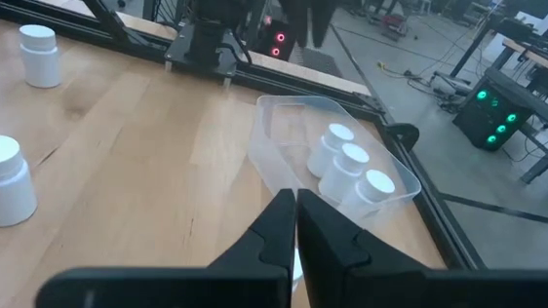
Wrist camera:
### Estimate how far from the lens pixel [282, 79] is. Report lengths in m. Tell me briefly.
Pixel [282, 79] has a depth from the camera of 0.626 m.

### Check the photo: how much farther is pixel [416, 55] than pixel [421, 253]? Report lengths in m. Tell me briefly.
How much farther pixel [416, 55] is than pixel [421, 253] from the camera: 4.049 m.

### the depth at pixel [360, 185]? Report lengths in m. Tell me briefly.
In camera coordinates, pixel [360, 185] has a depth of 0.366 m.

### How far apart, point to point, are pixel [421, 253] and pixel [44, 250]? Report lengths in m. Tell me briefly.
As the crow flies, pixel [421, 253] to pixel [44, 250] is 0.402 m.

